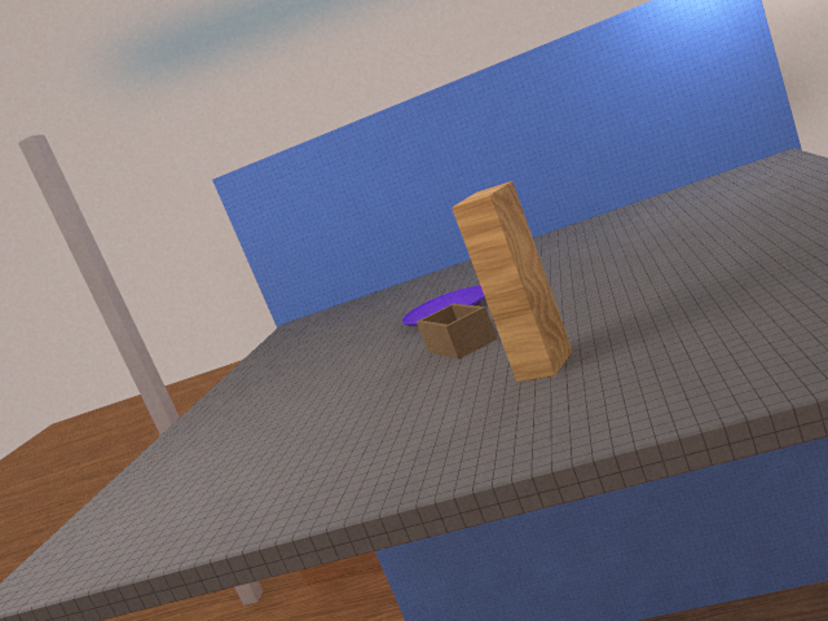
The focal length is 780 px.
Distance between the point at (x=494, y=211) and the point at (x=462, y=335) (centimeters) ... 24.0
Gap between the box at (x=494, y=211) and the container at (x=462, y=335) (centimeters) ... 12.2
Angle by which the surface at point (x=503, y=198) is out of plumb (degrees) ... 0
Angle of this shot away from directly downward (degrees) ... 78
